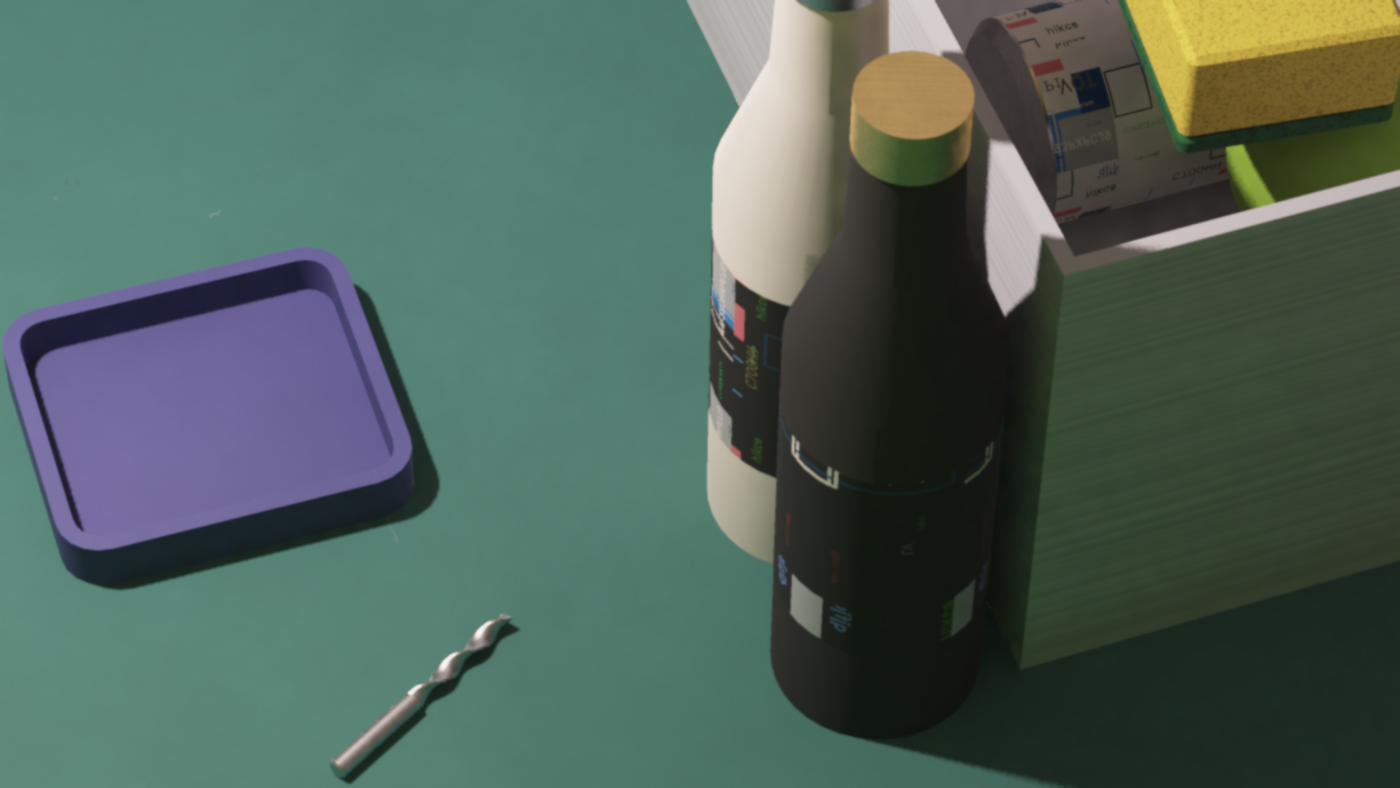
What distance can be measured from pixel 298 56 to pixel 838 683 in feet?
1.023

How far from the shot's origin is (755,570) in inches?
51.11

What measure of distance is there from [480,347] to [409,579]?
90 mm

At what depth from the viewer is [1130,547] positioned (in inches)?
49.19

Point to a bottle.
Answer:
(890, 425)

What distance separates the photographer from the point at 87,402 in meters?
1.332

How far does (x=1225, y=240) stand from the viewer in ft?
3.801

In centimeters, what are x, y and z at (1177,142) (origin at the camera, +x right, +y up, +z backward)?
(13.4, 7.1, -125.6)

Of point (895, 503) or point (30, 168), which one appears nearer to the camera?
point (895, 503)

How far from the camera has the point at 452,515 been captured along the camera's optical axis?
4.298 ft

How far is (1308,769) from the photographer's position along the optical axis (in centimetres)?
125.5

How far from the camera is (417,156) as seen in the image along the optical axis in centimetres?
140.1

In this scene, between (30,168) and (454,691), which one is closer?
(454,691)

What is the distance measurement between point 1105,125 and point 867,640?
0.200 metres

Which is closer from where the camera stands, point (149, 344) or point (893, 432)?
point (893, 432)

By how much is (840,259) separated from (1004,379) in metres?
0.060

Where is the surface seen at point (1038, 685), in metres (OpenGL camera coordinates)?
(0.096, -0.083, -1.273)

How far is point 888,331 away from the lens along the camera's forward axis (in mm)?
1140
